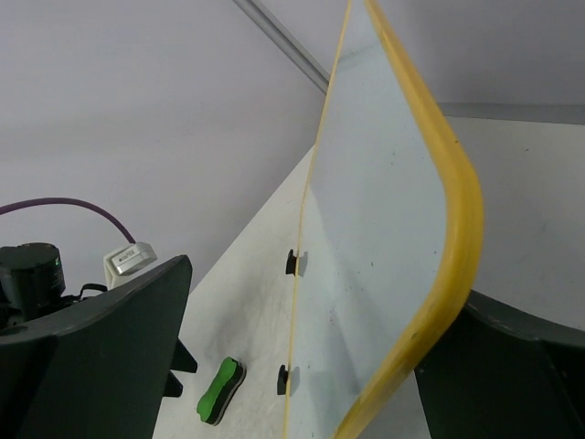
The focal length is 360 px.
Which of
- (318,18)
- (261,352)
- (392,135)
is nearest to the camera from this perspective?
(392,135)

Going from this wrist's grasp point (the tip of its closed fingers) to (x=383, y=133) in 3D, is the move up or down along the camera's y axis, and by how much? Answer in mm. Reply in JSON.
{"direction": "up", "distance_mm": 52}

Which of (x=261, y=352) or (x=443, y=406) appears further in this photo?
(x=261, y=352)

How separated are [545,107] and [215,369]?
19.45 inches

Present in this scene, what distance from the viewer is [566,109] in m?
0.317

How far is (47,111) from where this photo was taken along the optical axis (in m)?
0.634

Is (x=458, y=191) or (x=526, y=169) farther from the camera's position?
(x=526, y=169)

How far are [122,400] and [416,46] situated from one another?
1.495 ft

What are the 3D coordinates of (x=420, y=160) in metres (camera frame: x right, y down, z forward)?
(0.034, -0.017, 0.095)

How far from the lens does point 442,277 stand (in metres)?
0.074

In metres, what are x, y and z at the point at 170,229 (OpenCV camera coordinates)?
(-0.264, 0.010, 0.763)

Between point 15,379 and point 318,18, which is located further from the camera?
point 318,18

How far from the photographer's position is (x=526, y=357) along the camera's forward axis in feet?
0.216

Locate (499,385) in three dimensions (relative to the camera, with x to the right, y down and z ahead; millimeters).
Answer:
(44, 34, 75)

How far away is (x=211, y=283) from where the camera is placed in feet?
2.332

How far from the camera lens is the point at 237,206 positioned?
784 millimetres

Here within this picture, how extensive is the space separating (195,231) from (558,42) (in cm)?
67.5

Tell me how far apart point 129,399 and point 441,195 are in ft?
0.319

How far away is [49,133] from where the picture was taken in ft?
2.121

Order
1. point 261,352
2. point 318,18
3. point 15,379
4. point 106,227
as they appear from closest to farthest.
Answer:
point 15,379
point 261,352
point 318,18
point 106,227

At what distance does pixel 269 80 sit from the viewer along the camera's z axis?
2.352 ft

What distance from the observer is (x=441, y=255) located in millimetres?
76

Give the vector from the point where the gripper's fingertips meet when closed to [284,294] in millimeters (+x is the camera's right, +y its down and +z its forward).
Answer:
(-10, 75, 321)

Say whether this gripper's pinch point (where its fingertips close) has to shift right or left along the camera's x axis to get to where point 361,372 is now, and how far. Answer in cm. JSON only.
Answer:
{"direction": "right", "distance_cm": 2.4}

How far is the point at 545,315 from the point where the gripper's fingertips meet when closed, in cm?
17.2

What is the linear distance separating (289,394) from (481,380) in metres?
0.283

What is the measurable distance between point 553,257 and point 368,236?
168 mm
